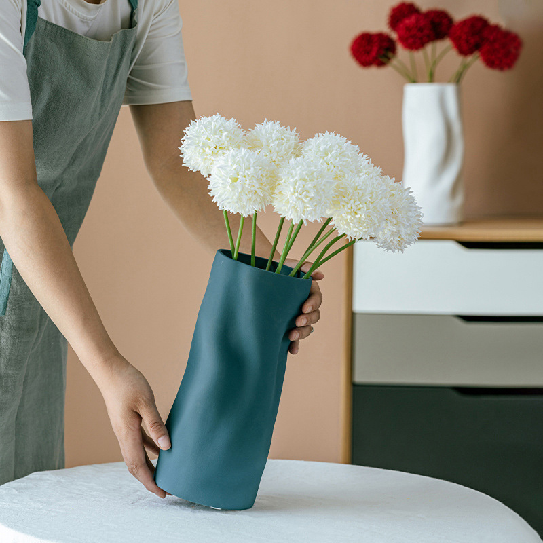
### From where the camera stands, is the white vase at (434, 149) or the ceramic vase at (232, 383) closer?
the ceramic vase

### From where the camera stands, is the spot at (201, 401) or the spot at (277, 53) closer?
the spot at (201, 401)

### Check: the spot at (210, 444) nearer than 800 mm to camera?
no

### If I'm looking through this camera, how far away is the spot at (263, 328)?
1079 mm

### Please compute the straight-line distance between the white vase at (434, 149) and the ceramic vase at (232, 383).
1104 mm

